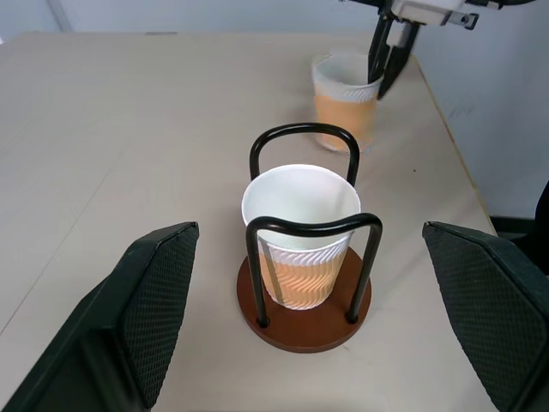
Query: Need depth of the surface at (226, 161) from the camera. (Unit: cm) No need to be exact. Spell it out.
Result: thirty-eight centimetres
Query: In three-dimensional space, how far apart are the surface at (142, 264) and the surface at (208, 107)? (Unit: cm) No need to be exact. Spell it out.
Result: forty-two centimetres
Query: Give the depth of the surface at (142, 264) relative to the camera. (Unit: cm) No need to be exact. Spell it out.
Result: seven centimetres
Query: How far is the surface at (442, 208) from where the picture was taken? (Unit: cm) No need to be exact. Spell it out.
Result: thirty-two centimetres
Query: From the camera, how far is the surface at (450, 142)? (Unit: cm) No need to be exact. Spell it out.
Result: thirty-nine centimetres
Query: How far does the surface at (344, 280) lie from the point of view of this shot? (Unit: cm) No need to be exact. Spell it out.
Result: twenty-six centimetres
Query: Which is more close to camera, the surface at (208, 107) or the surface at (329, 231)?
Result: the surface at (329, 231)
